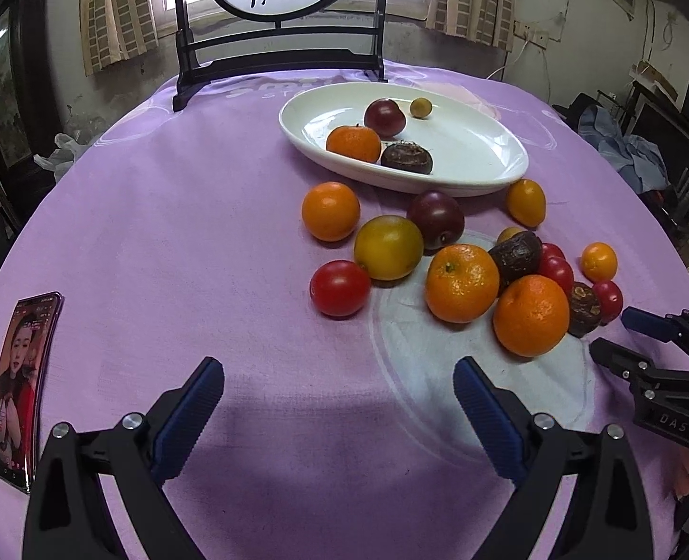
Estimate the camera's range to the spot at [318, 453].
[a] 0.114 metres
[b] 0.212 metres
a
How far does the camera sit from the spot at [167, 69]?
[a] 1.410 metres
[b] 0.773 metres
b
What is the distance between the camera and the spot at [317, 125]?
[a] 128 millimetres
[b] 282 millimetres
b
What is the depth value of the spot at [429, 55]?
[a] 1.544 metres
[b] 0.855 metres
b
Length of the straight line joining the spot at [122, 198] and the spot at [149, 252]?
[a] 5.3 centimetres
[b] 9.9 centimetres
b
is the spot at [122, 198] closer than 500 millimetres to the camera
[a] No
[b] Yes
b
